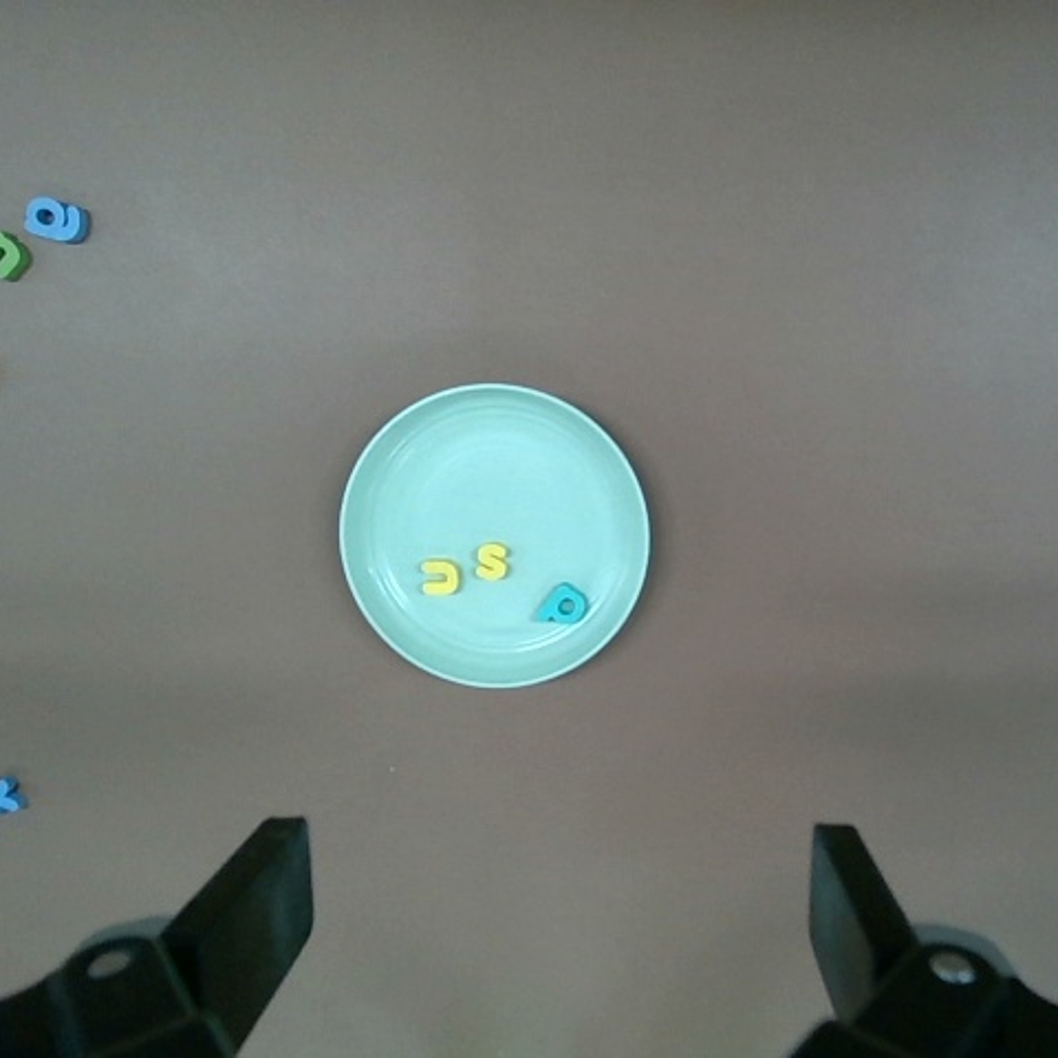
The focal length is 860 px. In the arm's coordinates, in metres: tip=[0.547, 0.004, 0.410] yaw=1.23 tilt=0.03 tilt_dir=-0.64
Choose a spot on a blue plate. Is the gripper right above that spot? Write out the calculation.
Blue plate: at (479, 468)
Going straight down, the gripper lands at: (607, 535)
Gap right in the picture ~ -0.082 m
Gap up in the picture ~ 0.046 m
Picture right, in the arm's axes = (cos(yaw), sin(yaw)) = (cos(1.23), sin(1.23)) = (0.334, 0.942)
Picture up, in the arm's axes = (-sin(yaw), cos(yaw)) = (-0.942, 0.334)
Move = gap right * picture right + gap up * picture up = -0.082 * (0.334, 0.942) + 0.046 * (-0.942, 0.334) = (-0.071, -0.062) m
New position = tip + move = (0.547, 0.004) + (-0.071, -0.062) = (0.476, -0.058) m
Distance to move = sqrt((-0.071)**2 + (-0.062)**2) = 0.094 m
Lined up (within 0.02 m)? 0.094 >= 0.02, so no
